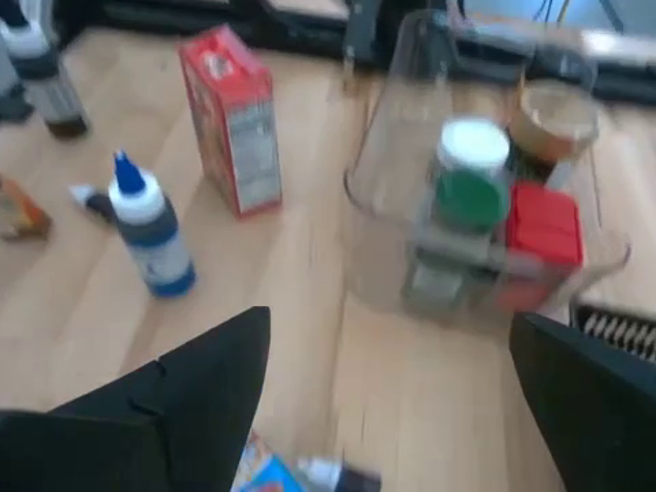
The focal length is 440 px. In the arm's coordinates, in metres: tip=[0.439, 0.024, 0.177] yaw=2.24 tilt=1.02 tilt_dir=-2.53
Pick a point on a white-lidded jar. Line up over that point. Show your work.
White-lidded jar: pixel (473, 144)
Spot straight below the gripper: (346, 473)
Error right in the image ≈ 0.069 m
Error up in the image ≈ 0.173 m
Image right, in the arm's axes = (cos(yaw), sin(yaw)) = (cos(2.24), sin(2.24)) = (-0.620, 0.784)
Image up, in the arm's axes = (-sin(yaw), cos(yaw)) = (-0.784, -0.620)
Move = error right * image right + error up * image up = 0.069 * (-0.620, 0.784) + 0.173 * (-0.784, -0.620) = (-0.178, -0.053) m
New position = tip + move = (0.439, 0.024) + (-0.178, -0.053) = (0.261, -0.029) m
Length of the move = sqrt((-0.178)^2 + (-0.053)^2) = 0.186 m
Lined up to begin with (within 0.02 m)? 0.186 >= 0.02, so no
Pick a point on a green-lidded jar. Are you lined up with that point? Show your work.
Green-lidded jar: pixel (469, 198)
Spot straight below the gripper: (346, 473)
Error right in the image ≈ 0.061 m
Error up in the image ≈ 0.127 m
Image right, in the arm's axes = (cos(yaw), sin(yaw)) = (cos(2.24), sin(2.24)) = (-0.620, 0.784)
Image up, in the arm's axes = (-sin(yaw), cos(yaw)) = (-0.784, -0.620)
Move = error right * image right + error up * image up = 0.061 * (-0.620, 0.784) + 0.127 * (-0.784, -0.620) = (-0.137, -0.031) m
New position = tip + move = (0.439, 0.024) + (-0.137, -0.031) = (0.302, -0.007) m
Length of the move = sqrt((-0.137)^2 + (-0.031)^2) = 0.140 m
Lined up (within 0.02 m)? 0.140 >= 0.02, so no
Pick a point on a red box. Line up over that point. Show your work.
Red box: pixel (545, 224)
Spot straight below the gripper: (346, 473)
Error right in the image ≈ 0.119 m
Error up in the image ≈ 0.133 m
Image right, in the arm's axes = (cos(yaw), sin(yaw)) = (cos(2.24), sin(2.24)) = (-0.620, 0.784)
Image up, in the arm's axes = (-sin(yaw), cos(yaw)) = (-0.784, -0.620)
Move = error right * image right + error up * image up = 0.119 * (-0.620, 0.784) + 0.133 * (-0.784, -0.620) = (-0.178, 0.011) m
New position = tip + move = (0.439, 0.024) + (-0.178, 0.011) = (0.261, 0.035) m
Length of the move = sqrt((-0.178)^2 + 0.011^2) = 0.178 m
Lined up to begin with (within 0.02 m)? 0.178 >= 0.02, so no
